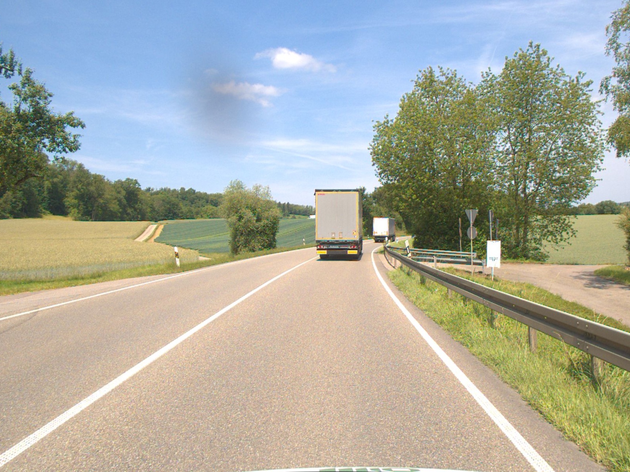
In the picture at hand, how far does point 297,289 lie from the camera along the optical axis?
18044 mm

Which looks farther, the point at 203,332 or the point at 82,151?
the point at 82,151

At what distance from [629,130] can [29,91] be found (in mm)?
24752

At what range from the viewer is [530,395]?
19.9ft

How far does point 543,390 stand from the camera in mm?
5956

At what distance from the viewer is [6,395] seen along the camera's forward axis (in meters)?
6.27

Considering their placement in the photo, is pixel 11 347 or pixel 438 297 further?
pixel 438 297

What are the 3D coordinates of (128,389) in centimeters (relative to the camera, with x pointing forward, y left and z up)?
(639, 185, -145)

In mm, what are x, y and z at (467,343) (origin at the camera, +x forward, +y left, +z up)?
(9101, -2207, -1473)

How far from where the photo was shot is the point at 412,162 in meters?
46.3

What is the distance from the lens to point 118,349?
8570 millimetres

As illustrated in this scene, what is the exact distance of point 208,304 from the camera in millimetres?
14103

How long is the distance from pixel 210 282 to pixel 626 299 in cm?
1668

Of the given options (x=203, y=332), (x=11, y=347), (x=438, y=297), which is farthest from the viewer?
(x=438, y=297)

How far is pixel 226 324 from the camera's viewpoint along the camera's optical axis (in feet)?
35.8

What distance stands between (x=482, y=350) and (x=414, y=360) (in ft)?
3.47

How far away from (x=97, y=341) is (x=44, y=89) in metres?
19.8

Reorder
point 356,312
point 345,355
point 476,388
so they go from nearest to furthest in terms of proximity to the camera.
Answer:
point 476,388 → point 345,355 → point 356,312

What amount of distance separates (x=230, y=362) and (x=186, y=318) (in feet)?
13.9

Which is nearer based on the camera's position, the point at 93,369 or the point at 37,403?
the point at 37,403

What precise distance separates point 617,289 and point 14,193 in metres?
28.3

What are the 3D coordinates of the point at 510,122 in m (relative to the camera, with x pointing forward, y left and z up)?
(47.40, -14.77, 8.15)

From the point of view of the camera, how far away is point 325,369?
23.9ft
